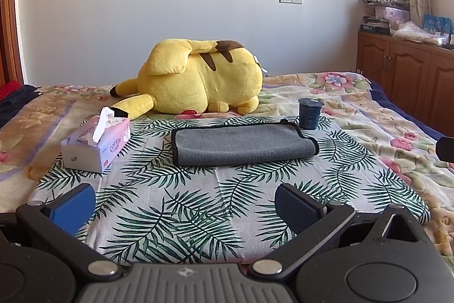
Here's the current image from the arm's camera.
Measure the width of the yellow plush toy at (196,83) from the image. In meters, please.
0.215 m
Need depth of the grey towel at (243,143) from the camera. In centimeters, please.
56.1 cm
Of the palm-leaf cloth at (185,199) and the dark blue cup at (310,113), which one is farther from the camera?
The dark blue cup
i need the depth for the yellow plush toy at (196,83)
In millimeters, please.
790 mm
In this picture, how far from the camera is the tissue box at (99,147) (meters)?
0.463 m
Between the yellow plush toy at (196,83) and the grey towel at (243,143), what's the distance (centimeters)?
28.9 cm
